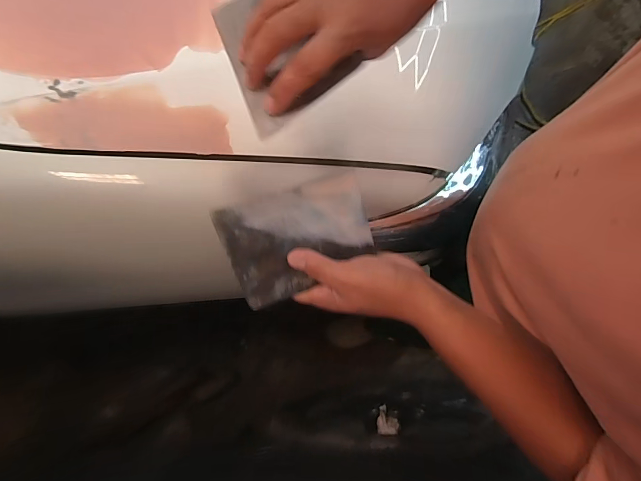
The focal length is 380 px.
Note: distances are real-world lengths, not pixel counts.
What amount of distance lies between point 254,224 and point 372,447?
59.3 centimetres

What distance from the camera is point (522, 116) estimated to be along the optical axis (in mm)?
1596

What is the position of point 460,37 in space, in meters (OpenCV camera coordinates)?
(0.212, -0.311, 0.596)

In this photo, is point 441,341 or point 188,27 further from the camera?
point 188,27

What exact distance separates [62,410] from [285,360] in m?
0.858

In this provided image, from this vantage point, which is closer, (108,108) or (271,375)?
(108,108)

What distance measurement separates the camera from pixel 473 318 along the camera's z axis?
347 millimetres

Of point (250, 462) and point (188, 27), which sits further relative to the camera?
point (250, 462)

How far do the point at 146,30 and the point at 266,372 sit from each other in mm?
1347

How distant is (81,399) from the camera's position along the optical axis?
137.4cm

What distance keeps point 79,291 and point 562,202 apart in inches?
25.64

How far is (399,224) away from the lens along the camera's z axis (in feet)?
1.924

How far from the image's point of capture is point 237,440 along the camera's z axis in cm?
81.8

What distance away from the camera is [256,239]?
347mm

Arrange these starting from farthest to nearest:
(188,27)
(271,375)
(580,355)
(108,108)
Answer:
(271,375)
(188,27)
(108,108)
(580,355)

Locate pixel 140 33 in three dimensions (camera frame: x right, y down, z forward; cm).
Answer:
(-19.9, -22.7, 40.0)

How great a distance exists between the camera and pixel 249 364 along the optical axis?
59.88 inches

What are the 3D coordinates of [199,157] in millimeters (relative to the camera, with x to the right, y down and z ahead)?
(-139, -95, 419)

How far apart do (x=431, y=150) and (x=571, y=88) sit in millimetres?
1476

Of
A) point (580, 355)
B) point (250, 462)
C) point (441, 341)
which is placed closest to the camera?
point (580, 355)

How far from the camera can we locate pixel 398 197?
561 millimetres

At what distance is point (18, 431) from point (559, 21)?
2728 mm

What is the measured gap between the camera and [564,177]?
347 millimetres
